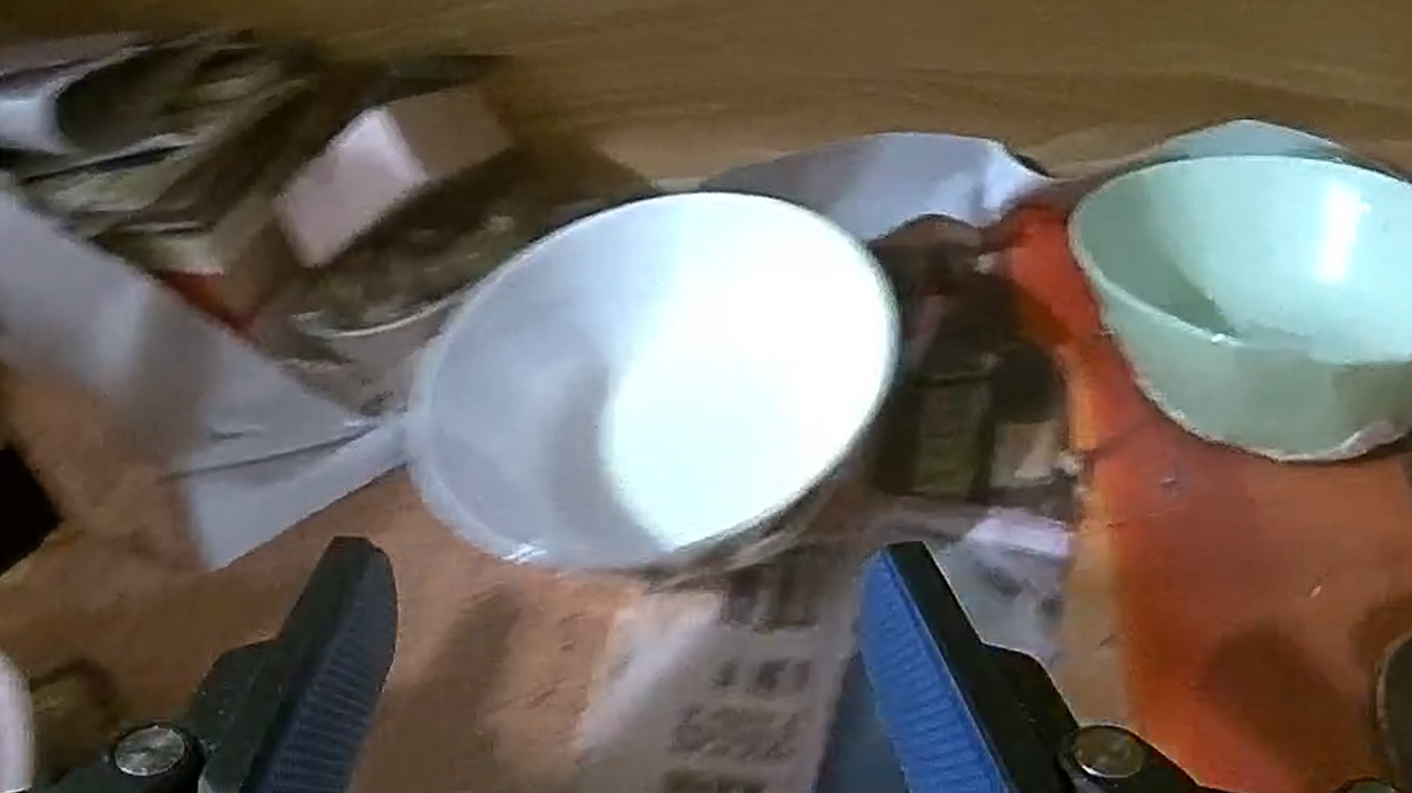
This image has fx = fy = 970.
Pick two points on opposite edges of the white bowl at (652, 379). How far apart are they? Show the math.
Real size ≈ 14.8 cm
Edge pixels: (423, 498), (881, 269)
Size in pixels = √((881 − 423)² + (498 − 269)²) = 512 px
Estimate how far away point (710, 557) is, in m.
0.24
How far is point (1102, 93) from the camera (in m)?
0.31
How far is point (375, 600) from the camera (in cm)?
10.5
